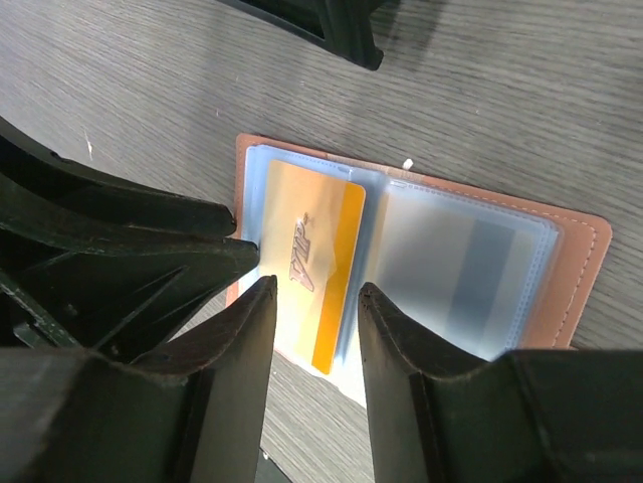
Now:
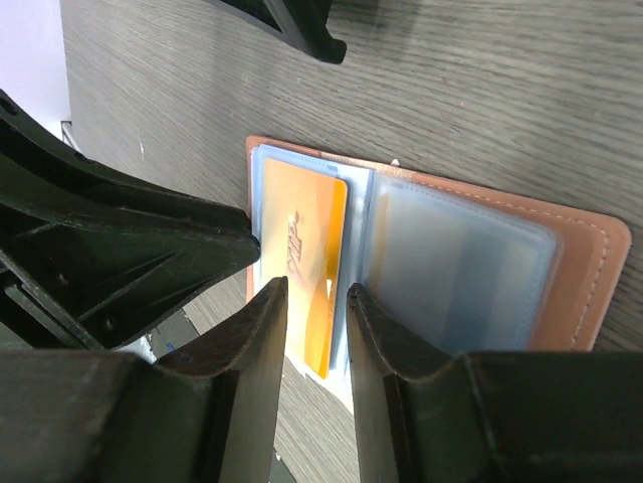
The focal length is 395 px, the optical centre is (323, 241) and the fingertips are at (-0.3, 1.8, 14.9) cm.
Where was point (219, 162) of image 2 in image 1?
[199, 161]
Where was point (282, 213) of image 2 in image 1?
[288, 215]
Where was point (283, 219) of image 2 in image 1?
[289, 221]
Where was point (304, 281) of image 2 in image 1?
[311, 281]
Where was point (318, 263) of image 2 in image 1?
[328, 263]
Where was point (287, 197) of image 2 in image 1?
[294, 199]
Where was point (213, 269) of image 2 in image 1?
[216, 279]
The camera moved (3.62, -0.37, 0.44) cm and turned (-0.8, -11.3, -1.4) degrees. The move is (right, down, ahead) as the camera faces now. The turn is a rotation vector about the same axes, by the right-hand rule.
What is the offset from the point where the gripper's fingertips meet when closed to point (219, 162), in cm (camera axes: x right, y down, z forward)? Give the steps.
Match in image 1: (199, 161)
Lens distortion: small
With the camera's turn undone = (199, 161) rotated by (0.8, 11.3, 1.4) degrees = (282, 157)
Disparity in x = 282 − 219 = 63 px
Pixels from centre = 282 − 323 = -41 px
Depth = (focal length × move right − pixels from centre × move ahead) / disparity = (395 × 3.62 − (-41) × 0.44) / 63 = (1429.9 − (-18.04)) / 63 = 1447.94 / 63 = 23.0 cm
Right of the camera = (x − centre x) × depth / focal length = (219 − 323) × 23.0 / 395 = -6.1 cm
Down from the camera = (y − centre y) × depth / focal length = (162 − 241) × 23.0 / 395 = -4.6 cm
Offset = (right, down, depth) − fingertips = (-6.1, -4.6, 23.0) − (-0.3, 1.8, 14.9) = (-5.8, -6.4, 8.1) cm
Between the fingers? no
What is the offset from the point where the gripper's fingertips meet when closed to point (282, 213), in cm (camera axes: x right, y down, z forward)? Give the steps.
Match in image 1: (288, 215)
Lens distortion: small
With the camera's turn undone = (288, 215) rotated by (0.8, 11.3, 1.4) degrees = (367, 209)
Disparity in x = 367 − 282 = 85 px
Pixels from centre = 367 − 323 = 44 px
Depth = (focal length × move right − pixels from centre × move ahead) / disparity = (395 × 3.62 − 44 × 0.44) / 85 = (1429.9 − 19.36) / 85 = 1410.54 / 85 = 16.6 cm
Right of the camera = (x − centre x) × depth / focal length = (282 − 323) × 16.6 / 395 = -1.7 cm
Down from the camera = (y − centre y) × depth / focal length = (213 − 241) × 16.6 / 395 = -1.2 cm
Offset = (right, down, depth) − fingertips = (-1.7, -1.2, 16.6) − (-0.3, 1.8, 14.9) = (-1.4, -3.0, 1.7) cm
Between the fingers? no
